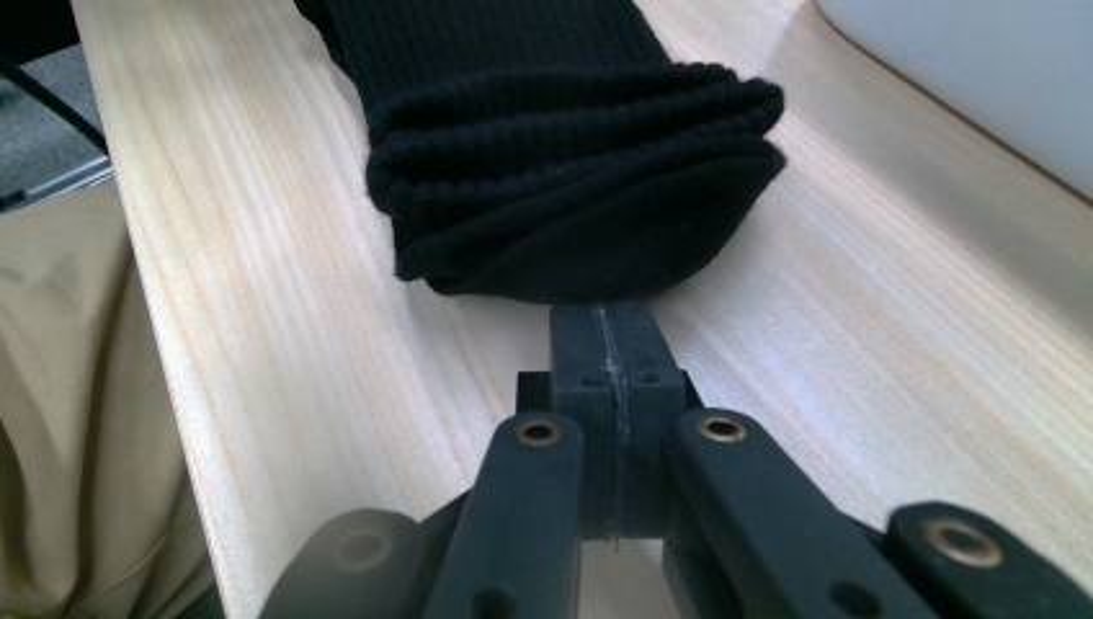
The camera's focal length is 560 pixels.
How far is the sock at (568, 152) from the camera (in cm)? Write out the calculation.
Real size ~ 7.1 cm
Opposite edges: (372, 152), (777, 152)
Apparent size = 777 - 372 = 405 px
Distance from the camera = focal length * real size / apparent size = 560 * 7.1 / 405 = 9.8 cm
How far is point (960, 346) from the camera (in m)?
0.109
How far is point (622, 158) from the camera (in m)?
0.096
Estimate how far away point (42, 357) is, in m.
0.206
